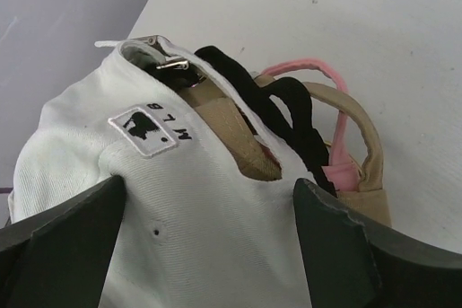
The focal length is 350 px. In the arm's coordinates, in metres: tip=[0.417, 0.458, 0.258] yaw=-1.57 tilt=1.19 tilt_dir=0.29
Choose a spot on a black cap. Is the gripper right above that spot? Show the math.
Black cap: at (245, 87)
Spot straight below the gripper: (208, 185)
Offset right in the image: about 0.007 m
Offset up in the image: about 0.050 m
Image right, in the arm's axes = (cos(yaw), sin(yaw)) = (cos(-1.57), sin(-1.57)) = (0.001, -1.000)
Image up, in the arm's axes = (-sin(yaw), cos(yaw)) = (1.000, 0.001)
Move = offset right * image right + offset up * image up = 0.007 * (0.001, -1.000) + 0.050 * (1.000, 0.001) = (0.050, -0.007) m
Goal = tip + move = (0.417, 0.458) + (0.050, -0.007) = (0.467, 0.451) m
Length of the move = sqrt(0.050^2 + (-0.007)^2) = 0.050 m
Lined up (within 0.02 m)? 0.050 >= 0.02, so no
